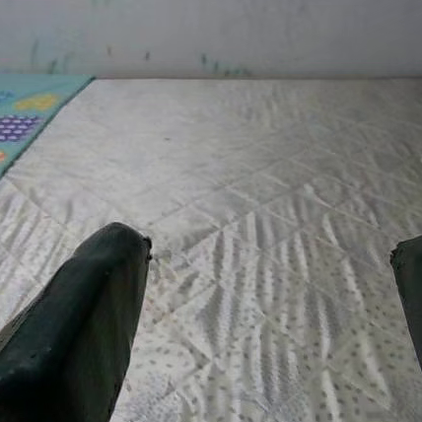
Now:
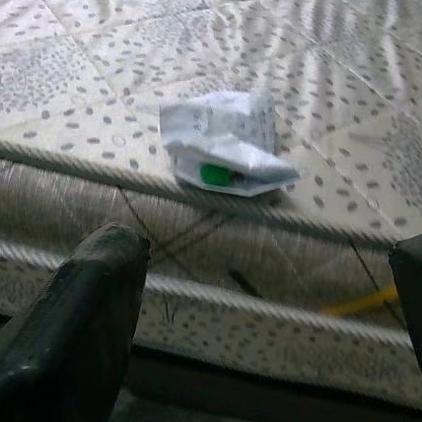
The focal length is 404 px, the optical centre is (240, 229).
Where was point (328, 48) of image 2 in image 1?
[281, 413]
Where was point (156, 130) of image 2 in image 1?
out of view
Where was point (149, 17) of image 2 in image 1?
out of view
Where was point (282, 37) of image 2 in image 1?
[241, 411]
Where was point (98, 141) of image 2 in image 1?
out of view
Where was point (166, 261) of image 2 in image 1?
out of view
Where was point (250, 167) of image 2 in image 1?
out of view
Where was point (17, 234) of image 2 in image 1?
out of view
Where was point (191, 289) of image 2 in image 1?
out of view
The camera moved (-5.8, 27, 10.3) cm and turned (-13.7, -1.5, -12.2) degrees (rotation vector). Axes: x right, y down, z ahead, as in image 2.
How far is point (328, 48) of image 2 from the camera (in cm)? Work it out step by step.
In image 1: (281, 413)
Lens distortion: small
Corrected for the turn = (281, 413) rotated by (13.7, 1.5, 12.2) degrees = (261, 312)
Disparity in y = 312 − 48 = 264 px
Pixels from centre = 312 − 229 = 83 px
Depth = (focal length × move down − pixels from centre × move ahead) / disparity = (404 × 27 − 83 × 10.3) / 264 = (10908 − 854.9) / 264 = 10053.1 / 264 = 38.1 cm
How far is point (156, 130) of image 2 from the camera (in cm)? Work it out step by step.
In image 1: out of view, so can't triangulate
Depth ≈ 28.0 cm
